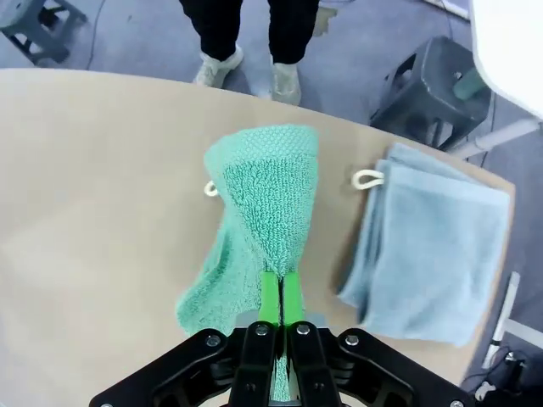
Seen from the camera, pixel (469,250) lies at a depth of 11.3 in.
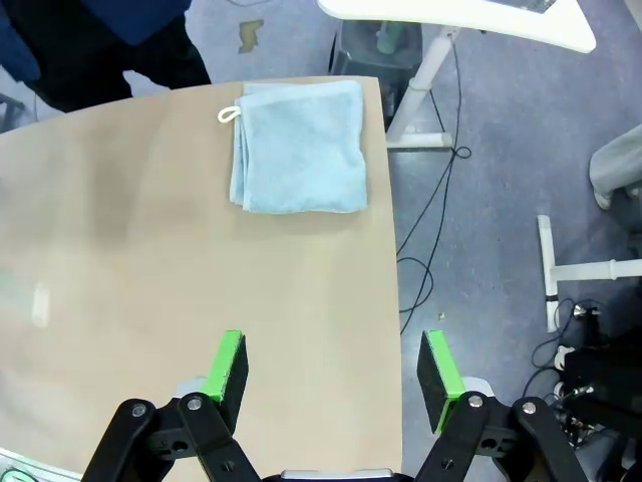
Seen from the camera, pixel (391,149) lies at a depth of 55.5 in.
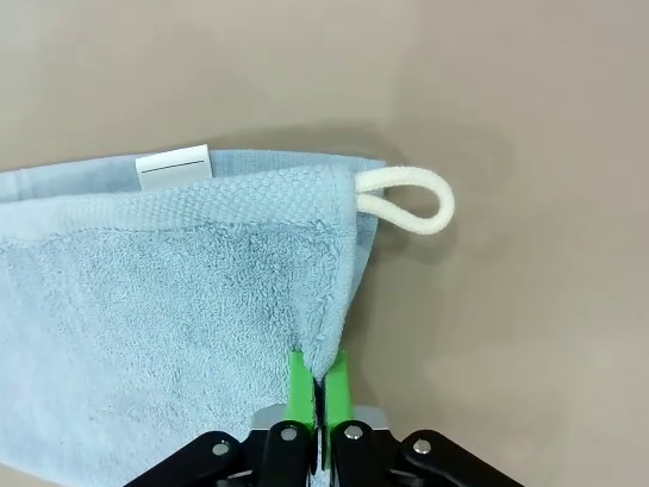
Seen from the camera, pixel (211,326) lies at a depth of 5.9 in.
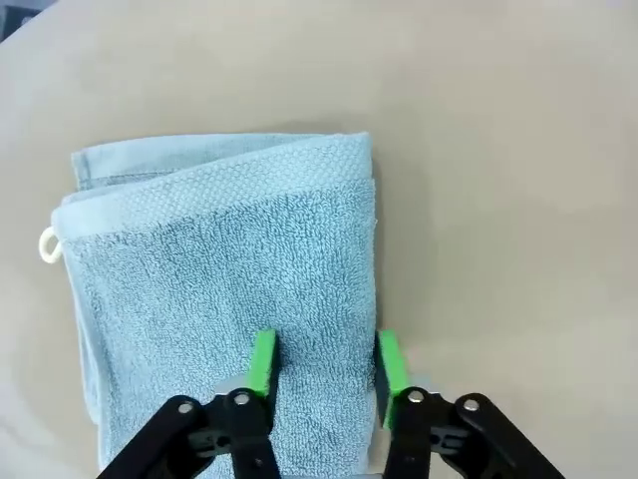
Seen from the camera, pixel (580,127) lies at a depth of 5.0 in.
